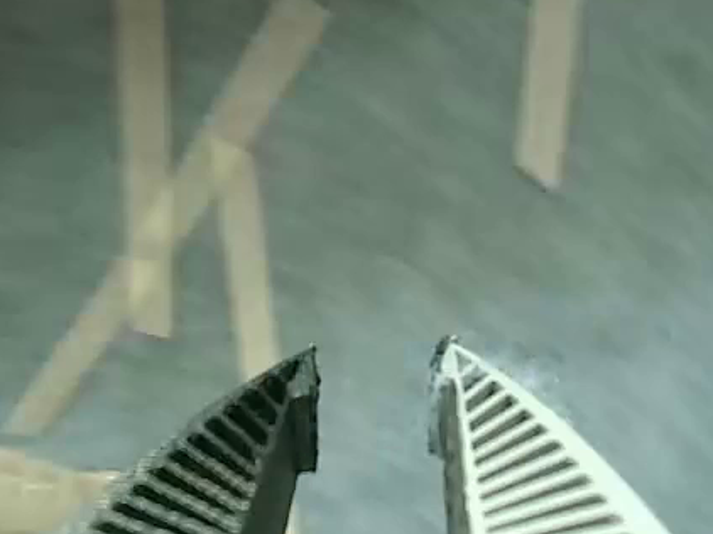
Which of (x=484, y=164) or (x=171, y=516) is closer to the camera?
(x=171, y=516)

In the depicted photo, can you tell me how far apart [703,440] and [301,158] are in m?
0.155

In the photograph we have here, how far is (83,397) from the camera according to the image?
0.256 meters

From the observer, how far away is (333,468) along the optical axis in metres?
0.235

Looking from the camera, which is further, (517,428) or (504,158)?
(504,158)

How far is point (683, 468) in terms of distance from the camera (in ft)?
0.747

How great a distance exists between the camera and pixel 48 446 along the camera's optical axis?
0.252 m

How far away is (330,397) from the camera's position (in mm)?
242

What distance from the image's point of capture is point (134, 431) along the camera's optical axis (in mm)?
249

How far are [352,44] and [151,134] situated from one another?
0.266 ft

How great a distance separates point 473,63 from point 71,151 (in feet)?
0.495

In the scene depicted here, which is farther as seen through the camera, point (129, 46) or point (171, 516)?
point (129, 46)

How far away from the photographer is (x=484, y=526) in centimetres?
9.0

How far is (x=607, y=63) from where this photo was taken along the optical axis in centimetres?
26.9

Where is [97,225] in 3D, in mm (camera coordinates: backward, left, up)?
(-274, 93, 15)

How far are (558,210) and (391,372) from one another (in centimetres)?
7.7

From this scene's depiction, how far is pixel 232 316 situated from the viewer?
0.839 feet

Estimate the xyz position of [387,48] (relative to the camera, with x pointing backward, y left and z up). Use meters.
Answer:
(-0.278, -0.011, 0.079)

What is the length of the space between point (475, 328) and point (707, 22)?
5.39 inches

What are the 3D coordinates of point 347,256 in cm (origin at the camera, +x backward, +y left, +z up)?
(-25.5, 0.3, 0.4)

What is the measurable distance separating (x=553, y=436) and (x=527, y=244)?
0.495 ft
